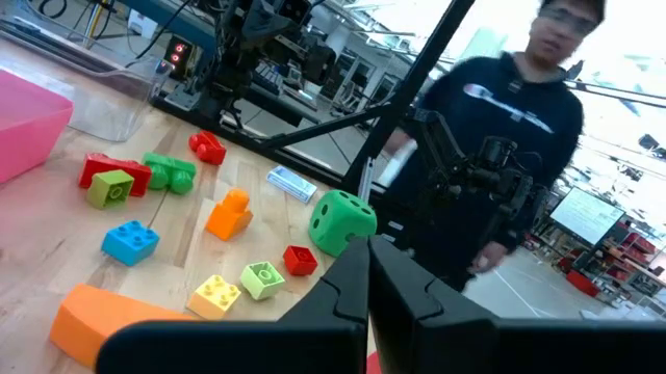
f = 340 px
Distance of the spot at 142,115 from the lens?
19.5 inches
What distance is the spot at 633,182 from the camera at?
147.2 inches
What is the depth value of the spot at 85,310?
8.3 inches
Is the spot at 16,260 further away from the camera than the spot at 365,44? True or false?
false
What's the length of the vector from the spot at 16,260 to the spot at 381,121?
26.2 inches
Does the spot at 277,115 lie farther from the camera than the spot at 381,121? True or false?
true
